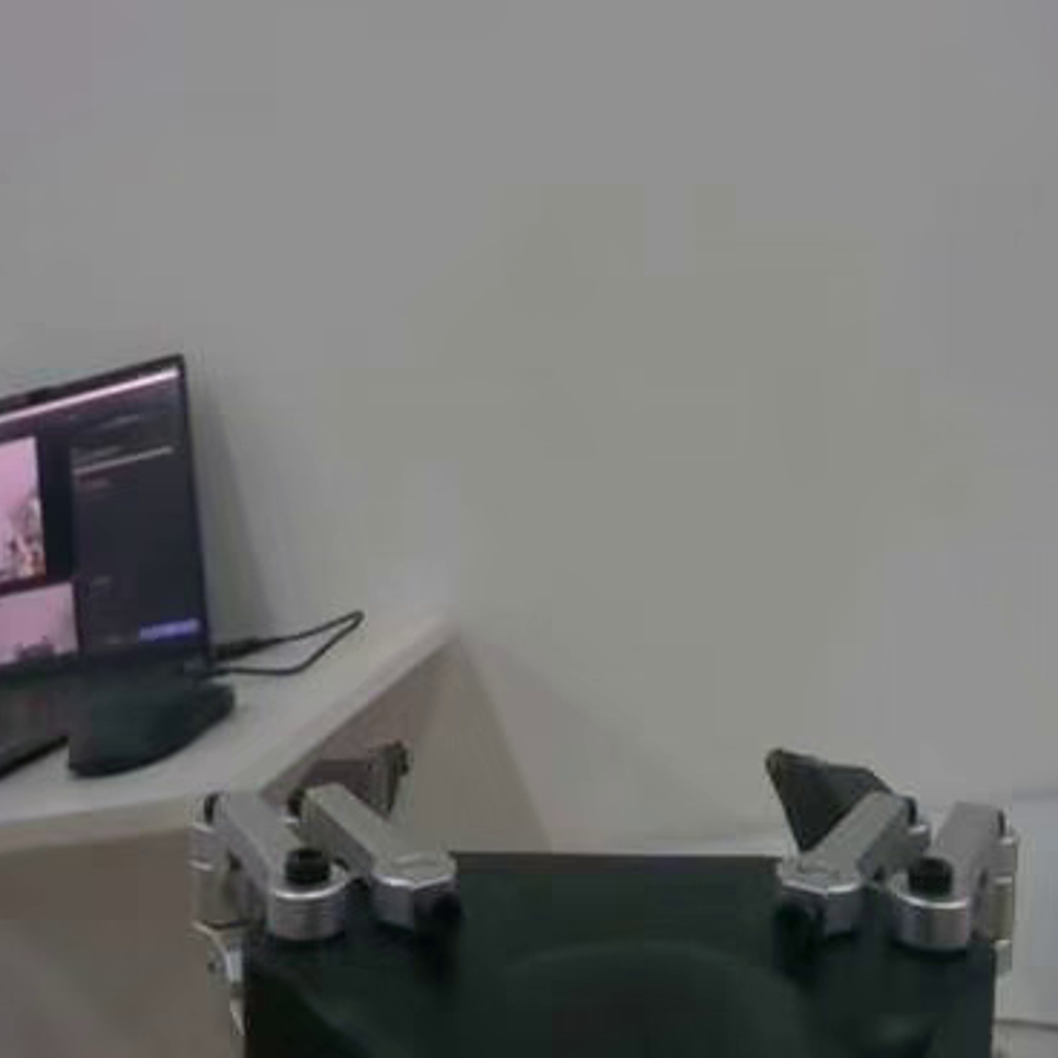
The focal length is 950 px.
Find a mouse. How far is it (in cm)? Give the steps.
Pixel: (133, 728)
Edge pixels: (69, 751), (230, 697)
Apparent size = sqrt((230 - 69)^2 + (751 - 697)^2) = 170 px
Real size ≈ 8.9 cm
Depth = focal length * real size / apparent size = 950 * 8.9 / 170 = 49.7 cm
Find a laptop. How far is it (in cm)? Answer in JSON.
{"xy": [30, 582], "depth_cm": 77.3}
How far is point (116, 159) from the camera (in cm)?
76.7
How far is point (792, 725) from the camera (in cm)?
71.3
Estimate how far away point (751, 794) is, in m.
0.726
